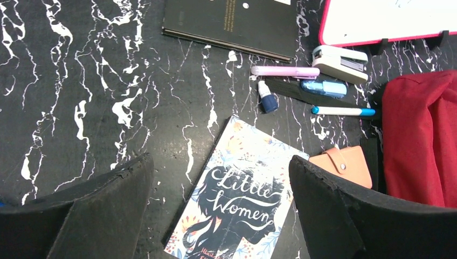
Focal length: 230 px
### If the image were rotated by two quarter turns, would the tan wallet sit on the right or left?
left

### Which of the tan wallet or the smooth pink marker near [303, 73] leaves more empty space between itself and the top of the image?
the tan wallet

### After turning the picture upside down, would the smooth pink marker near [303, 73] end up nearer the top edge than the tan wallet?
no

